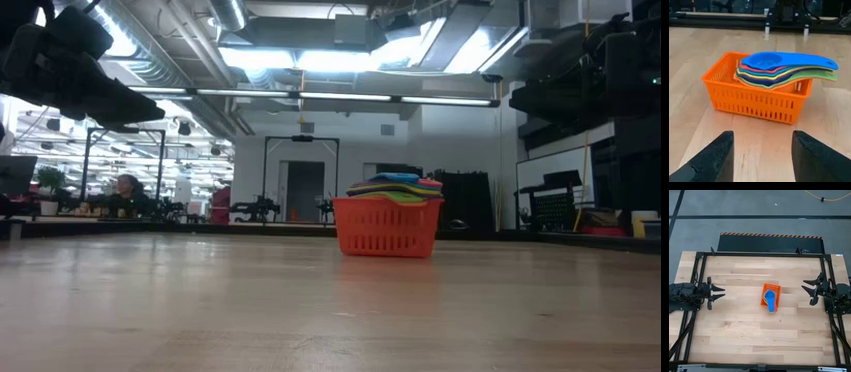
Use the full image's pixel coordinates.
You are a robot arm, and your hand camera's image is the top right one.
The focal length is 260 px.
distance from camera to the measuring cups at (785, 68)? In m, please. 0.356
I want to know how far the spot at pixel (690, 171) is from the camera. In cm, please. 6.8
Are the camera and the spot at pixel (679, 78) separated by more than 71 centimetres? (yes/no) no
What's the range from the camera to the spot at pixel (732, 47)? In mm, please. 628
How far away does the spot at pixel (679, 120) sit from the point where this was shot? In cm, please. 37.3
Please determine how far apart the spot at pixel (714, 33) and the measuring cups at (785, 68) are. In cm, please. 41.3
